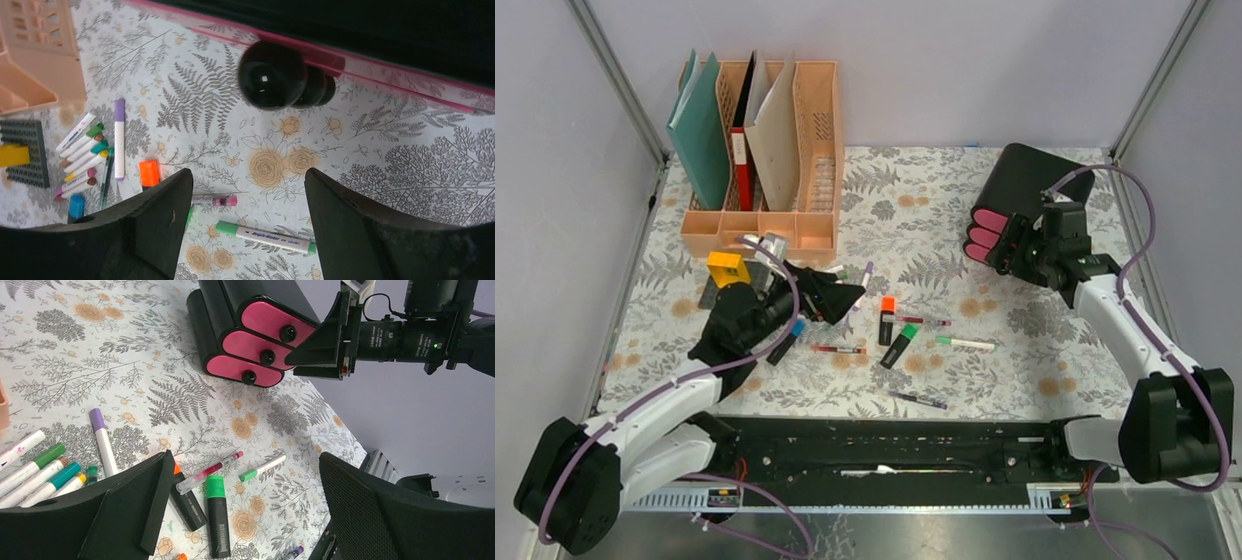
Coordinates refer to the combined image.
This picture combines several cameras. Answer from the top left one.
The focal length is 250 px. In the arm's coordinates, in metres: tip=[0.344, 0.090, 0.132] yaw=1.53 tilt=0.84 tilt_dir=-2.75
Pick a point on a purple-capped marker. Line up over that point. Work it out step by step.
Purple-capped marker: at (118, 137)
Where the gripper would land: (302, 144)
Error right in the picture ≈ -0.264 m
Error up in the picture ≈ -0.002 m
Picture right, in the arm's axes = (cos(yaw), sin(yaw)) = (cos(1.53), sin(1.53)) = (0.041, 0.999)
Picture up, in the arm's axes = (-sin(yaw), cos(yaw)) = (-0.999, 0.041)
Move = error right × picture right + error up × picture up = -0.264 × (0.041, 0.999) + (-0.002) × (-0.999, 0.041) = (-0.009, -0.264) m
Goal = tip + move = (0.344, 0.090) + (-0.009, -0.264) = (0.335, -0.174) m
Distance to move = √((-0.009)² + (-0.264)²) = 0.264 m
Lined up before the move (within 0.02 m)? 0.264 ≥ 0.02, so no
